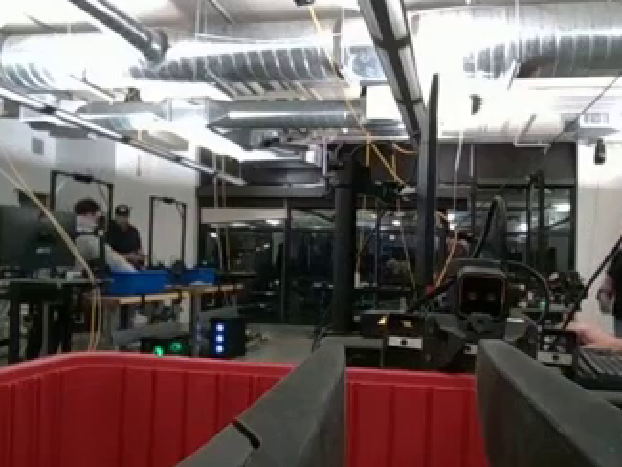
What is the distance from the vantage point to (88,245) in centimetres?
449.6

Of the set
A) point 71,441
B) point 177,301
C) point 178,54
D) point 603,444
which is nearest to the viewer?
point 603,444

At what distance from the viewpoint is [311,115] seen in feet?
18.721

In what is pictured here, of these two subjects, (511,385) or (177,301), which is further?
(177,301)

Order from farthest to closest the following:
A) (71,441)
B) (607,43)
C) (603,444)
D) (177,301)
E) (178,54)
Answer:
(177,301), (178,54), (607,43), (71,441), (603,444)

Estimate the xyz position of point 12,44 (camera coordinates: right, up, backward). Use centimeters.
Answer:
(-220.5, 139.3, -475.2)

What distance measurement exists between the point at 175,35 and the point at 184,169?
1.811m

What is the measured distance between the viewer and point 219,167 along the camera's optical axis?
6277mm

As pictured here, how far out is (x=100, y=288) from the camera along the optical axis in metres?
4.387

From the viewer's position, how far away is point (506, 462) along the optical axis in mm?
88

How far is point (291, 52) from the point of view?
176.91 inches

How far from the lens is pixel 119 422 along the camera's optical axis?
0.577 metres

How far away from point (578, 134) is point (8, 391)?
19.630ft

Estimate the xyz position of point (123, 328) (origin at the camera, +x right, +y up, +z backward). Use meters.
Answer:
(-1.478, -0.753, -4.978)

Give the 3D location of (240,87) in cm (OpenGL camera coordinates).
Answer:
(-55.8, 116.5, -502.9)

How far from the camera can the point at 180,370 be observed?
1.862 ft

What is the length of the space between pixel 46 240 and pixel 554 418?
14.559 ft

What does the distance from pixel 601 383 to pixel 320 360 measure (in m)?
1.182

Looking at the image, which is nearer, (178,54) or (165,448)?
(165,448)

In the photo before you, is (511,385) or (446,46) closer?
(511,385)

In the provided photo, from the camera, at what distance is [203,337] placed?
5.963 metres

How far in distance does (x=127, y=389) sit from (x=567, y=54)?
4.201m

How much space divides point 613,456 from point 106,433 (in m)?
0.580
